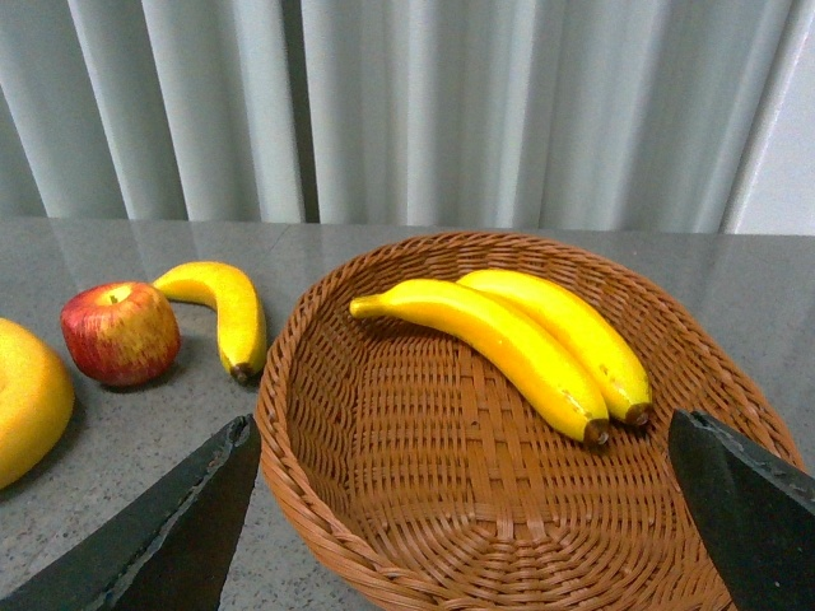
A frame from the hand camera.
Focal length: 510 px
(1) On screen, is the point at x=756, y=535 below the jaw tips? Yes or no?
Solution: Yes.
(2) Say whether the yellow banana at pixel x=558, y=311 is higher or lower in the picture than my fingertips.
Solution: The yellow banana at pixel x=558, y=311 is higher in the picture.
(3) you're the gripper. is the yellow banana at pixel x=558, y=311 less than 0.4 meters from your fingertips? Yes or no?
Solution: yes
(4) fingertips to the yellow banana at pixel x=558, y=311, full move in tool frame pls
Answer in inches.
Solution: Go 3.8 inches to the right, 4.3 inches down and 9.3 inches forward.
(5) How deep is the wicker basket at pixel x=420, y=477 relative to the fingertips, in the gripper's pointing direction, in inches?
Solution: Looks like 4.6 inches.
